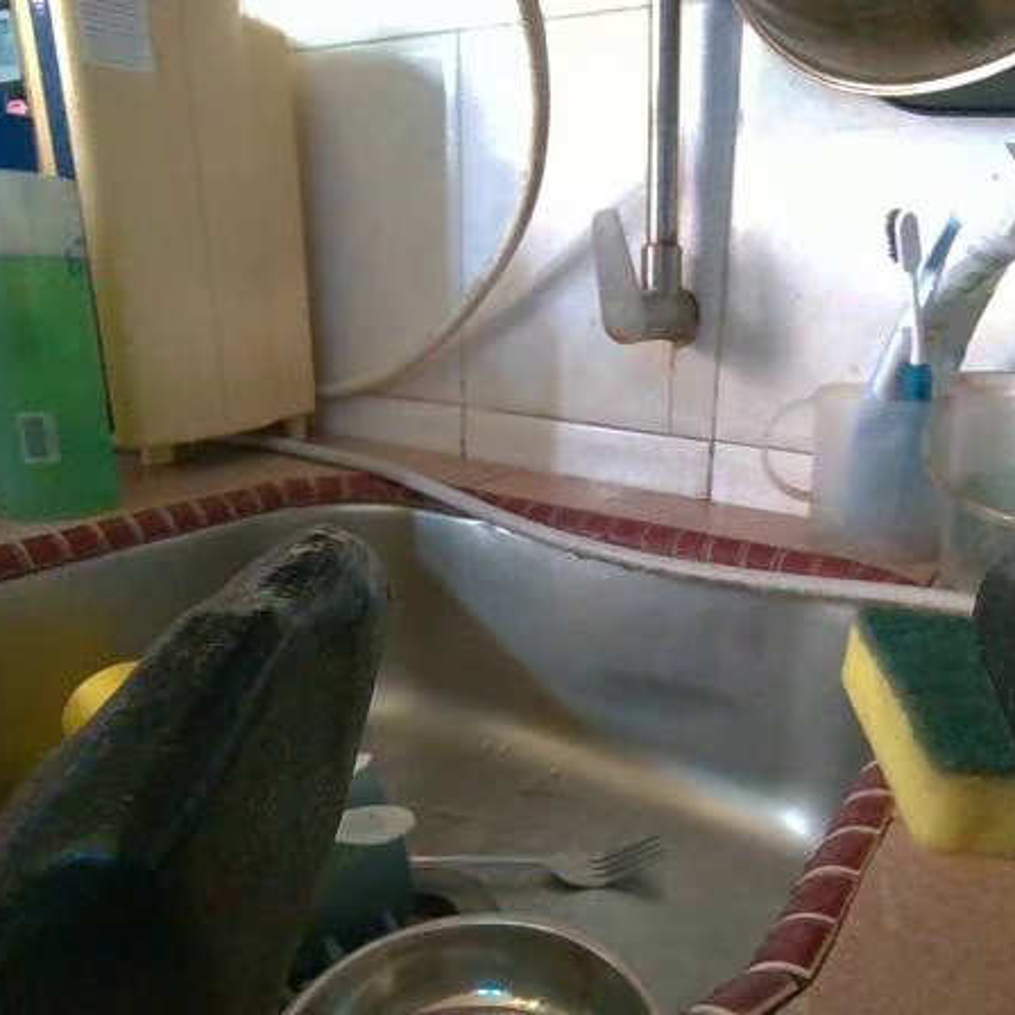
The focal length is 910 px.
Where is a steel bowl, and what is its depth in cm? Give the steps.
Pixel: (497, 986)
Edge pixels: (323, 975), (646, 997)
Size in the image = √((646 − 323)² + (997 − 975)²) = 324 px
Actual size ≈ 12.3 cm
Distance = focal length × actual size ÷ size in the image = 910 × 12.3 ÷ 324 = 34.5 cm
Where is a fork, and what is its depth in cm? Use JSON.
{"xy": [583, 871], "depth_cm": 45.8}
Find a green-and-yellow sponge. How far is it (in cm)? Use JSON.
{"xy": [914, 678], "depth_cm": 26.6}
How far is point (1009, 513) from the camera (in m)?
0.353
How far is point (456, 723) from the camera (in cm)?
55.9
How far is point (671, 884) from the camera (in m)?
0.451
